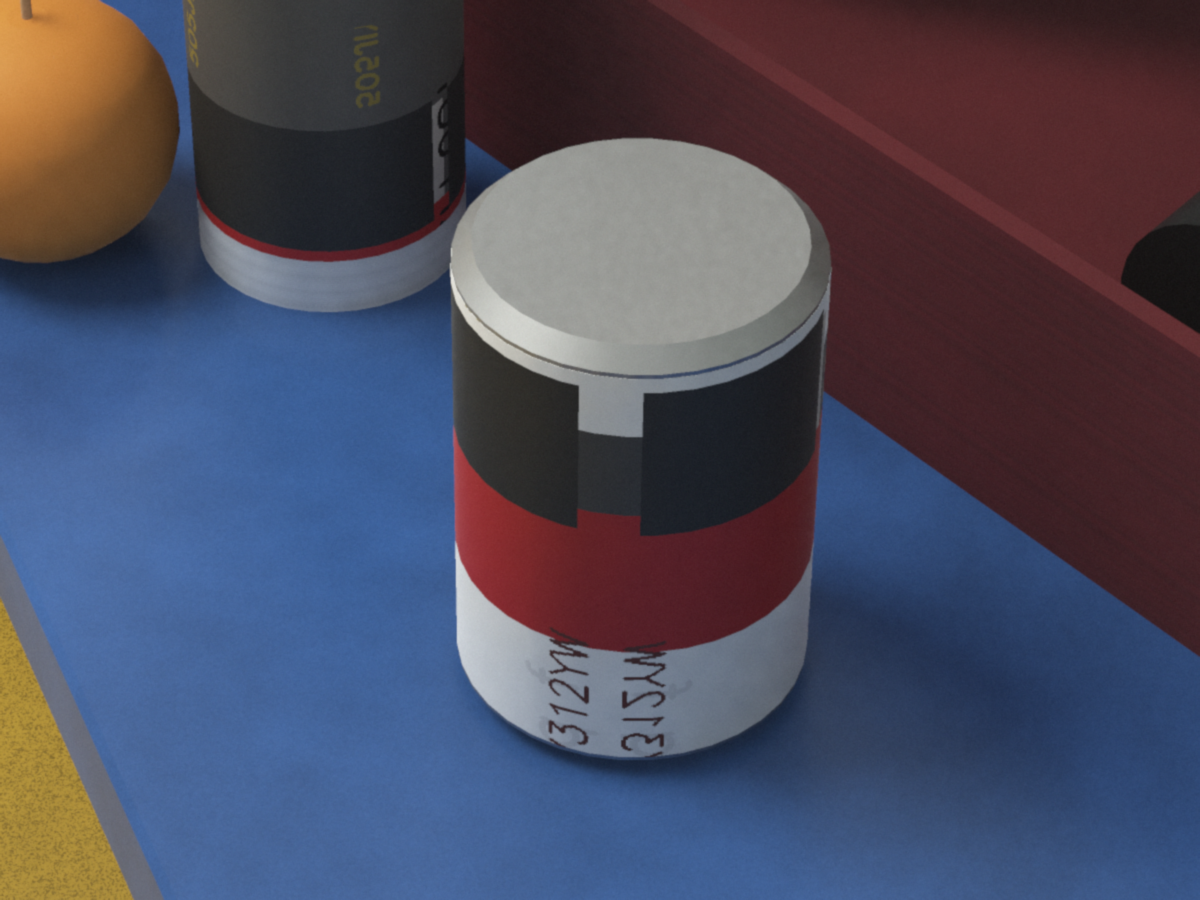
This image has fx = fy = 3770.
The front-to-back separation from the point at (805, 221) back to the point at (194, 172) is 19.5 cm.
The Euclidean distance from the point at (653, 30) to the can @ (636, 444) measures 17.2 cm.
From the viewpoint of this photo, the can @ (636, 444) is 71.6 cm away.
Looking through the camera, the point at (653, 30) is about 85.9 cm away.
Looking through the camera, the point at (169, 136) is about 88.4 cm away.
